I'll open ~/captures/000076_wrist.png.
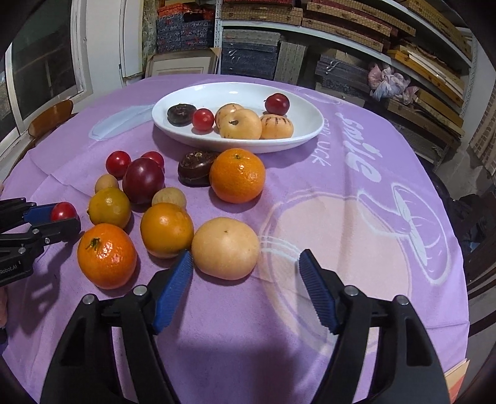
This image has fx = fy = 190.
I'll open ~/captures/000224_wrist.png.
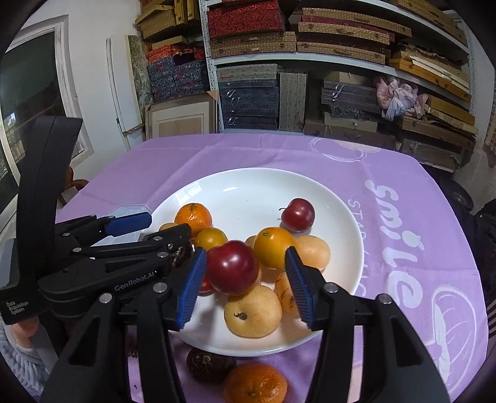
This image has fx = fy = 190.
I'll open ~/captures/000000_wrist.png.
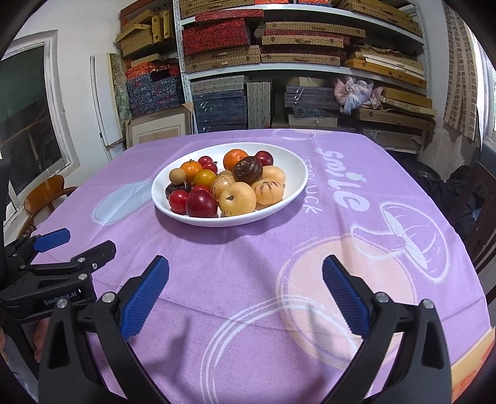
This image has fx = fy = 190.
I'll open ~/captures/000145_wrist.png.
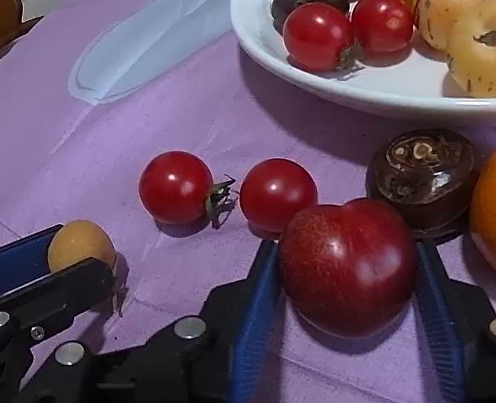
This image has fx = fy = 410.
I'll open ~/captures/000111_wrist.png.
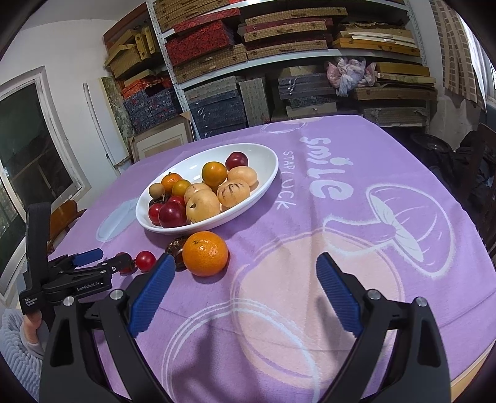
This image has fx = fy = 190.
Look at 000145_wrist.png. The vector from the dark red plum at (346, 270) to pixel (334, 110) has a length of 99 millimetres.
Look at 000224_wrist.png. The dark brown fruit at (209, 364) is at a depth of 108 millimetres.
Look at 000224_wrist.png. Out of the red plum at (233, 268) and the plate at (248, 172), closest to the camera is the red plum.
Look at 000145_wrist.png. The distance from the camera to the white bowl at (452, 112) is 115 millimetres.
